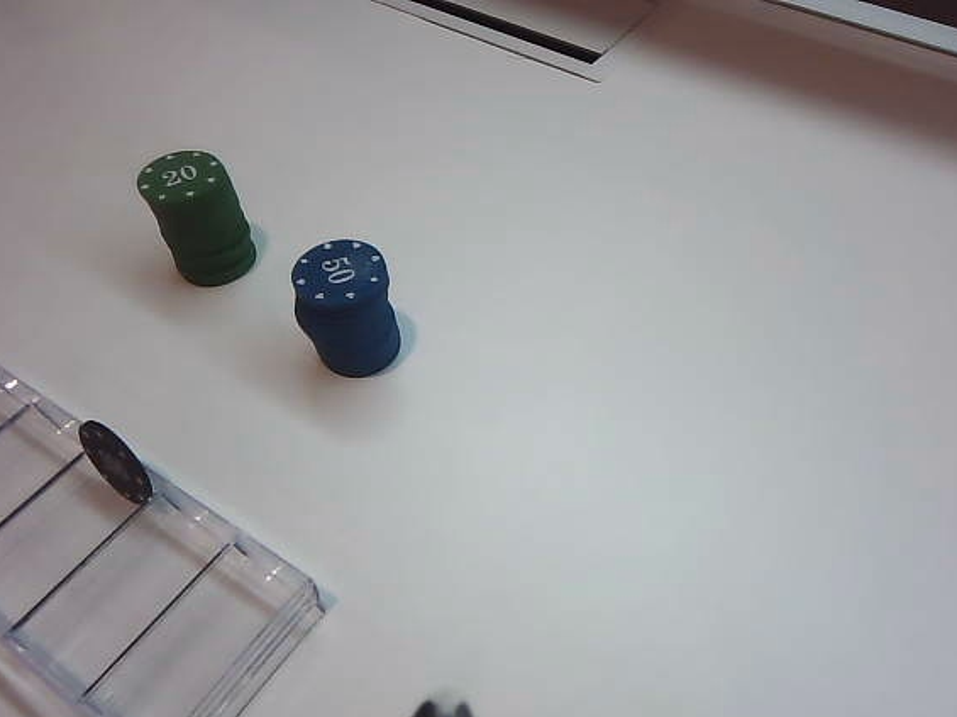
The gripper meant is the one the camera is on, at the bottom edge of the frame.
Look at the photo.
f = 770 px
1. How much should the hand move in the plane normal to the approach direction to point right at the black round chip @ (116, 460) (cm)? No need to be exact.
15 left, then 9 down
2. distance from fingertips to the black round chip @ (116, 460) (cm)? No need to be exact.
25
